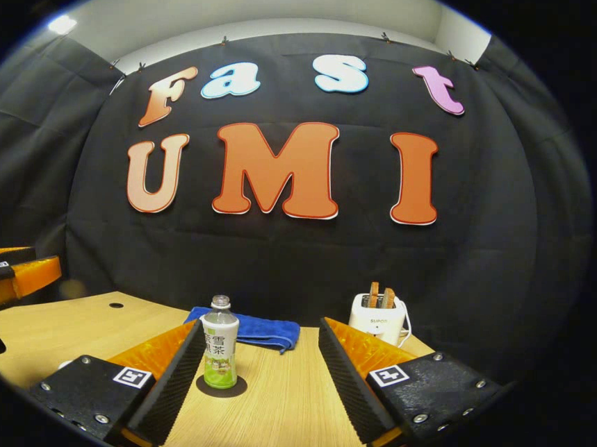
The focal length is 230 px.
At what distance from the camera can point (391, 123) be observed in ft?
1.990

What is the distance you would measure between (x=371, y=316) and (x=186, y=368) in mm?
392

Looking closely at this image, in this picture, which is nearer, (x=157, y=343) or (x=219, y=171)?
(x=157, y=343)

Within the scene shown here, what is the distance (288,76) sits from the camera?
2.196ft

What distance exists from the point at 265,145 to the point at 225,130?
16.0cm

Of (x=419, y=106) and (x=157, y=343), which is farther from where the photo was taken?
(x=419, y=106)

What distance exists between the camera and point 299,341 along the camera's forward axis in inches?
20.52

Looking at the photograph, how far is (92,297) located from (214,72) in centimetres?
117.3

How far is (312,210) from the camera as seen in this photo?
0.602m

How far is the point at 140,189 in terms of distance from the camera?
65.5 centimetres

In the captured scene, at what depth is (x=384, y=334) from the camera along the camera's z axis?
1.240 feet

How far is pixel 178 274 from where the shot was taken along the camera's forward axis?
2.099ft

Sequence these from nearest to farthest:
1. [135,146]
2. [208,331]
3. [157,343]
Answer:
[157,343], [208,331], [135,146]

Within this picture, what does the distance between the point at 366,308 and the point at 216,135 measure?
2.318ft

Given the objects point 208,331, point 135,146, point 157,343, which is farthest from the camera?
point 135,146

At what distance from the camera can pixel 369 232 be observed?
592mm

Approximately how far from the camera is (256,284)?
618 mm

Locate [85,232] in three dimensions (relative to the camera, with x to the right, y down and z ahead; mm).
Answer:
(-937, 42, 659)

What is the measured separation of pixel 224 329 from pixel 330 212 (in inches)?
16.80

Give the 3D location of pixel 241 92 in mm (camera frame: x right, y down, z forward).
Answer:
(-186, -554, 678)

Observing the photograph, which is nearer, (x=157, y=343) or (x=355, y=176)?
(x=157, y=343)

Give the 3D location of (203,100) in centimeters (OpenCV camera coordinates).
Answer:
(-34.2, -54.6, 68.6)

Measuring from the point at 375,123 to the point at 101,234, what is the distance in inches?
44.91
